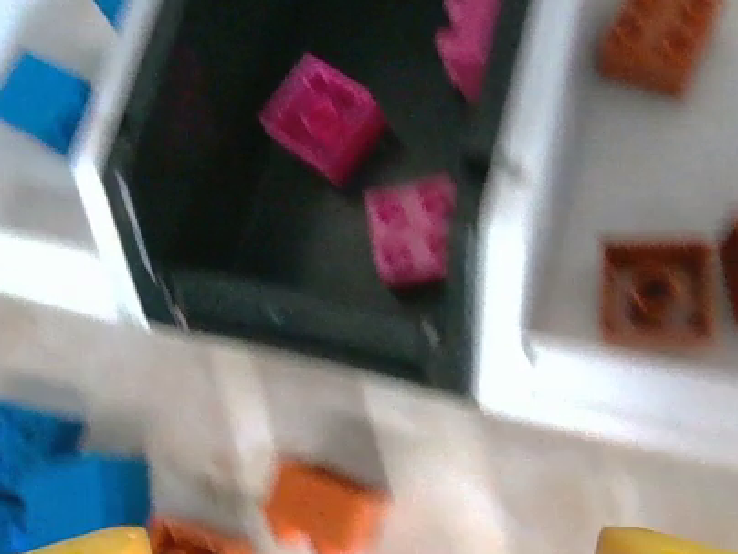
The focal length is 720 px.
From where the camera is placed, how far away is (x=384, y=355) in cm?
22.7

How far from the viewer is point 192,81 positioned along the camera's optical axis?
24.2 centimetres

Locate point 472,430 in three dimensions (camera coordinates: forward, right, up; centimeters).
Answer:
(24.7, 3.6, -5.3)

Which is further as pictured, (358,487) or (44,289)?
(44,289)

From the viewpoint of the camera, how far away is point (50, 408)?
0.30 meters

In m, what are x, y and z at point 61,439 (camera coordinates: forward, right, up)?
(0.277, -0.120, -0.063)

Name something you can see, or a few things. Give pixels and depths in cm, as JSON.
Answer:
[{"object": "black bin", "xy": [298, 326], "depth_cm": 23.5}]

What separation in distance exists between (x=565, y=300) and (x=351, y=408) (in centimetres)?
8.5

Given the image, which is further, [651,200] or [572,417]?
[651,200]

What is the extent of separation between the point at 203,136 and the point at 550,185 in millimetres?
120

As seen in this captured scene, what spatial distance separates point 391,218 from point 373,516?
101 mm

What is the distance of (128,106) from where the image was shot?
0.737ft

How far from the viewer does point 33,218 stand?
1.065ft

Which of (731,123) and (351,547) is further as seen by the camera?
(731,123)

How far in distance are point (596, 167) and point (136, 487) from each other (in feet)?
0.67

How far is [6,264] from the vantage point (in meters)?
0.28

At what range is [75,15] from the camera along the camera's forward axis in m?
0.34

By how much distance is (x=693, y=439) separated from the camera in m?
0.20
